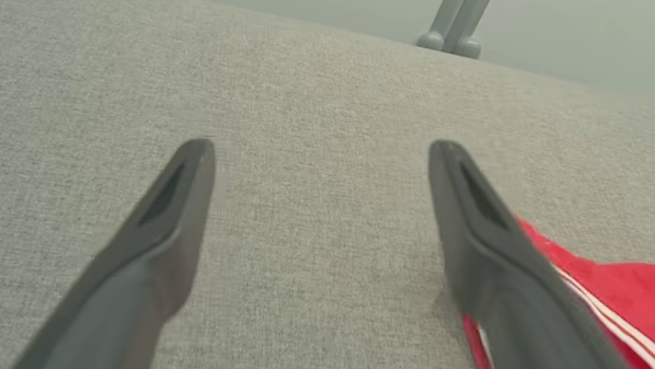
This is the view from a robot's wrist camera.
Judging by depth only, is the point at x=93, y=357 nearer to the viewer than the point at x=448, y=16? Answer in JSON.
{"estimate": true}
Which one is less deep in the scene, the point at x=623, y=309 or the point at x=615, y=220? Answer in JSON.
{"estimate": "point at x=623, y=309"}
Checking: how far is the point at x=623, y=309 from the point at x=184, y=238 (centimetres)? Round it. Answer in JSON.
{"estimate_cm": 26}
